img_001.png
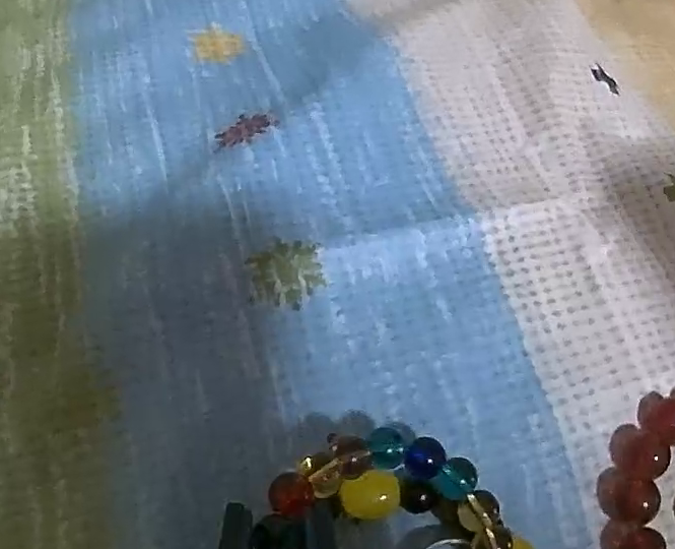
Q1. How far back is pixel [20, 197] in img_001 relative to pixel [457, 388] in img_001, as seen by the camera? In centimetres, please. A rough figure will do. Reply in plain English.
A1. 3 centimetres more distance.

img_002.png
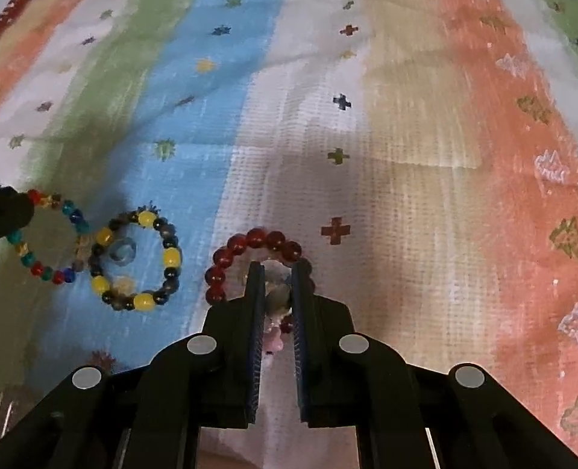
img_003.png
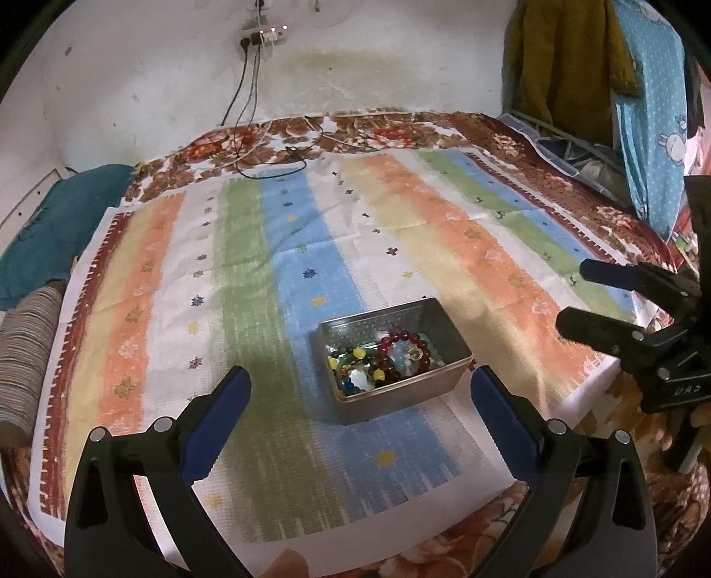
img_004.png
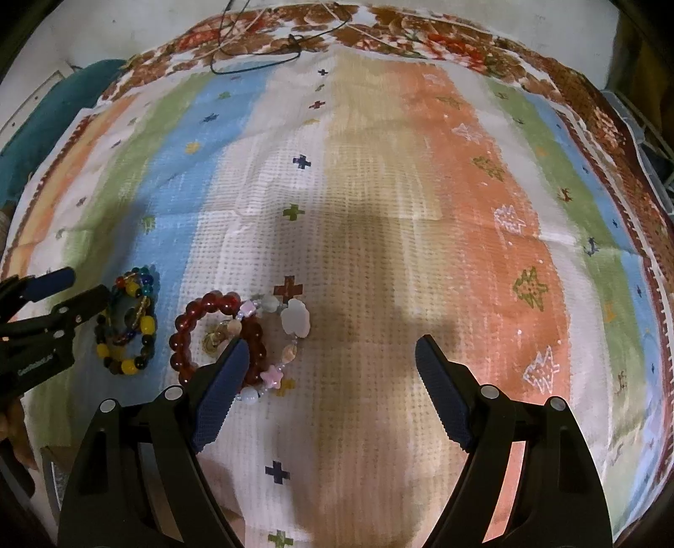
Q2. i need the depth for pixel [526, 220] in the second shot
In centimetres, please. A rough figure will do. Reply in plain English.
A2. Its depth is about 24 centimetres.

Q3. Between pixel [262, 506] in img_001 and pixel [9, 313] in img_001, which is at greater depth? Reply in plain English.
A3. Pixel [9, 313] in img_001 is further away.

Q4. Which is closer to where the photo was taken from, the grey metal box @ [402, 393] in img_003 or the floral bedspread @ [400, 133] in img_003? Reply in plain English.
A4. The grey metal box is closer to the camera.

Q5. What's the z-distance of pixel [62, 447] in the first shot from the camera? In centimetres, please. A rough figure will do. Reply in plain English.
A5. 14 centimetres from the camera.

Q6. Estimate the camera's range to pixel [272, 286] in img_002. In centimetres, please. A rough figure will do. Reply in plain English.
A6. Estimated at 12 centimetres.

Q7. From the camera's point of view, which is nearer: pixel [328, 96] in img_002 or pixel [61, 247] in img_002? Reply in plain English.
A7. Pixel [61, 247] in img_002 is closer to the camera.

